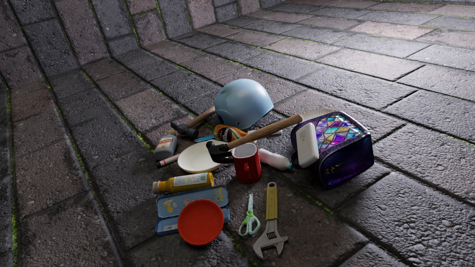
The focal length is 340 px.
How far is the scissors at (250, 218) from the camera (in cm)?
92.0
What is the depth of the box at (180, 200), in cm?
96.0
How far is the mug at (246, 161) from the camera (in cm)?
104.2
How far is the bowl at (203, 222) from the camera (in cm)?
88.7
